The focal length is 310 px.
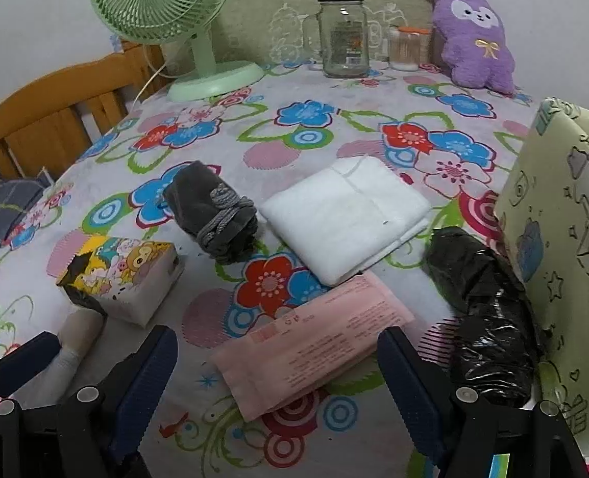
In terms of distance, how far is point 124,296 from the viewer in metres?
0.148

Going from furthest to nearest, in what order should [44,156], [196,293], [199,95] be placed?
[44,156] → [199,95] → [196,293]

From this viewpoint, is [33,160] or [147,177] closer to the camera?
[147,177]

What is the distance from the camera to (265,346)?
0.458 ft

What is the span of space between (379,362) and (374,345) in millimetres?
27

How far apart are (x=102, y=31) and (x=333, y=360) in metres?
0.785

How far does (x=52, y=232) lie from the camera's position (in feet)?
0.799

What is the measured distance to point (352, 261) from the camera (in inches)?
6.45

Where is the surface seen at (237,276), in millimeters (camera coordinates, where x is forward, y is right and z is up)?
(183, -34, -22)

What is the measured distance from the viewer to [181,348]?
5.96 inches

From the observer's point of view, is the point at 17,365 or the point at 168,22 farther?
the point at 168,22

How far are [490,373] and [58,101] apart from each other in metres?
0.949

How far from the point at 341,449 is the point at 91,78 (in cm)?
81.4

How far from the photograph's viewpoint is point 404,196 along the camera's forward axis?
0.185 m

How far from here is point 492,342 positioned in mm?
106

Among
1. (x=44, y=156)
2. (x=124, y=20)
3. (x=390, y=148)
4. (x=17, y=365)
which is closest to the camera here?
(x=17, y=365)

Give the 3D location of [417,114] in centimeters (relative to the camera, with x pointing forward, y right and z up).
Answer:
(32.7, 14.5, 14.5)

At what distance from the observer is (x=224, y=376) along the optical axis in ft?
0.438

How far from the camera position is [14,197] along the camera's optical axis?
2.071 ft

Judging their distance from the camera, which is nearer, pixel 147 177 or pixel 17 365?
pixel 17 365

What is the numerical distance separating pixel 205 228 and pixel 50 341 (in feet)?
0.370

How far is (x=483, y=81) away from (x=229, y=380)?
52.8 centimetres

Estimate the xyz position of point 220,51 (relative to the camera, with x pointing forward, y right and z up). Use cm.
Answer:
(55.5, -14.8, 39.0)
